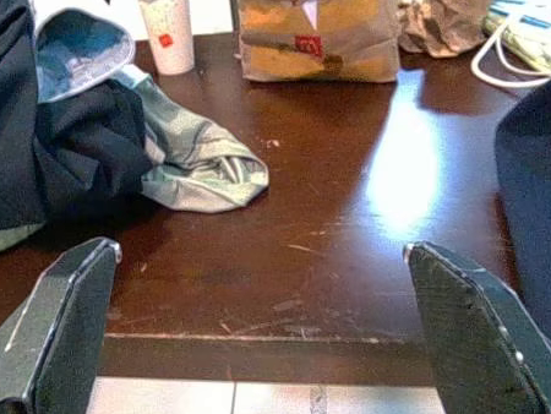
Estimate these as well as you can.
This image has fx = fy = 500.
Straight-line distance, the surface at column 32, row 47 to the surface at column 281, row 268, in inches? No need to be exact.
9 in.
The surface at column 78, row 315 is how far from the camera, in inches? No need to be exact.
3 in.
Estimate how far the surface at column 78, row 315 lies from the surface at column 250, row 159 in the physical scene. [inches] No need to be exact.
14 in.
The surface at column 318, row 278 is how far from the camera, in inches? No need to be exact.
14 in.
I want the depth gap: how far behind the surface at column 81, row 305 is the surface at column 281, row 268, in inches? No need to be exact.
11 in.
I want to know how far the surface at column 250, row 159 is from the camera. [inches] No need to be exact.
17 in.
